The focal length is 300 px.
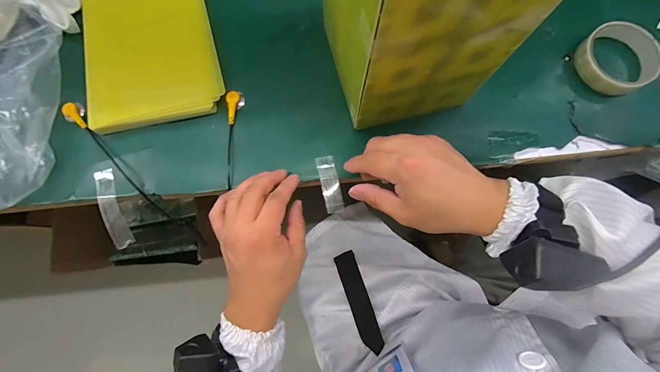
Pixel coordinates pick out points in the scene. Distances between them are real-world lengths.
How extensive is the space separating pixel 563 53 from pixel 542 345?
0.345 meters

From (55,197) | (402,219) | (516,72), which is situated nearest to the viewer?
(402,219)

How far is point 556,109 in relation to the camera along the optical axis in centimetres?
35.9

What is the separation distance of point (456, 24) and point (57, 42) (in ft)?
1.459

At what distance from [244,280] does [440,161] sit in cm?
20.5

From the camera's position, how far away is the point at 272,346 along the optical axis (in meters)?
0.288

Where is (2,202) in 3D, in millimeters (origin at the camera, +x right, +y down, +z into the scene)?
(-348, 18, 317)

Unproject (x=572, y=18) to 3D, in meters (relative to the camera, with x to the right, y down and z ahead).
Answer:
(0.312, -0.214, 0.382)

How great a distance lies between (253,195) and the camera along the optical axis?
0.945ft

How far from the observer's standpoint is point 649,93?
362mm

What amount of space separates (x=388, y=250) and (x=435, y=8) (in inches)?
15.02

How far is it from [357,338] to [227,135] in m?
0.337

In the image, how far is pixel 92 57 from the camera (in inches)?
14.00

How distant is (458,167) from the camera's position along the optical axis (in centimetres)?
25.1

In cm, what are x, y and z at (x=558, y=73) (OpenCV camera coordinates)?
(28.5, -14.0, 37.0)

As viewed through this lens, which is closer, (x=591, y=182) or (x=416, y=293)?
(x=591, y=182)

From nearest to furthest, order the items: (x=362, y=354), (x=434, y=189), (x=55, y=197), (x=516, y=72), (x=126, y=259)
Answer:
(x=434, y=189), (x=55, y=197), (x=516, y=72), (x=362, y=354), (x=126, y=259)

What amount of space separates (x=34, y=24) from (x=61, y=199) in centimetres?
21.9

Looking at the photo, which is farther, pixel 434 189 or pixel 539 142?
pixel 539 142

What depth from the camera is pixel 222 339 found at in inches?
11.02

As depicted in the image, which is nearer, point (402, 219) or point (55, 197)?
point (402, 219)

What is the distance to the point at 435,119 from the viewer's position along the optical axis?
355mm

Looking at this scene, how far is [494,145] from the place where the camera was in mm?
352
